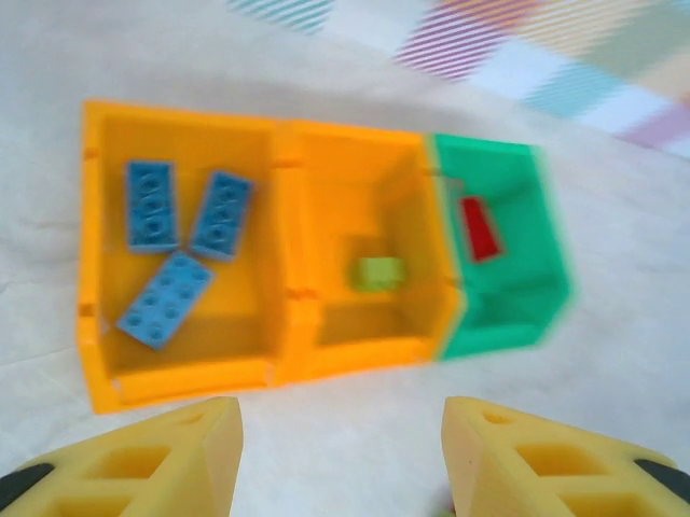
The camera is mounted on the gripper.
Compare pixel column 555, row 271 with pixel column 151, row 358: which one is closer to the camera? -> Pixel column 151, row 358
Quick check: how far is pixel column 194, row 144 from pixel column 132, row 464? -> 25.4 cm
What's the distance from my viewpoint to pixel column 194, row 144? -> 28.9 cm
Which would the camera see as farther away: pixel column 132, row 464 or pixel column 648, row 69? -> Pixel column 648, row 69
Of pixel column 687, row 128 and pixel column 236, row 79, which is a longer way from the camera? -> Pixel column 687, row 128
Estimate how far pixel column 555, row 271 lies from pixel column 687, row 128 in the physical scene. -> 39.3 cm
How far are pixel column 236, row 79 and pixel column 648, row 69 from each other? -> 44.2 cm
